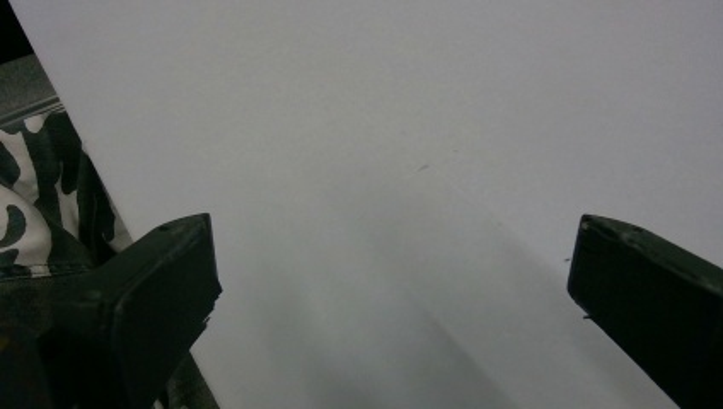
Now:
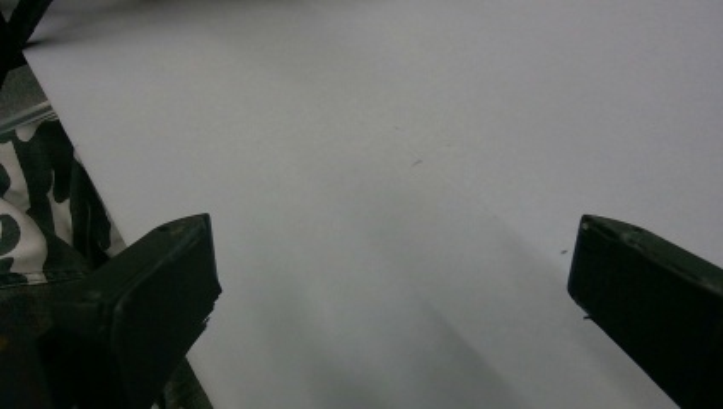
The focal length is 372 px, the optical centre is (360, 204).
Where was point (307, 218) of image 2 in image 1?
[312, 219]
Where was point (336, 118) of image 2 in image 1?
[342, 120]
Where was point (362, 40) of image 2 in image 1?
[369, 43]
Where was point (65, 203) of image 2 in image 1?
[72, 195]
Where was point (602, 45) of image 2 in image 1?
[608, 55]
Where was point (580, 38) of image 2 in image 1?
[586, 47]
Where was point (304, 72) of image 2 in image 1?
[311, 74]
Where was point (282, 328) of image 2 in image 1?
[284, 327]
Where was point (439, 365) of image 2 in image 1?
[439, 368]
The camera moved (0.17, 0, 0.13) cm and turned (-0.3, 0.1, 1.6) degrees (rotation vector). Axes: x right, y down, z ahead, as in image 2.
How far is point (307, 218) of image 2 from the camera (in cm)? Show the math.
Match in image 1: (312, 219)
Lens distortion: small
Corrected for the turn = (312, 219) rotated by (0.3, -0.1, -1.6) degrees = (312, 218)
Shift in x = 312 - 307 = 5 px, too small to triangulate
Depth by eye ≈ 16.6 cm
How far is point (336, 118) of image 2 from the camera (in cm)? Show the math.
Match in image 1: (342, 120)
Lens distortion: small
Corrected for the turn = (342, 120) rotated by (0.3, -0.1, -1.6) degrees = (339, 118)
Shift in x = 339 - 336 = 3 px, too small to triangulate
Depth by eye ≈ 19.8 cm
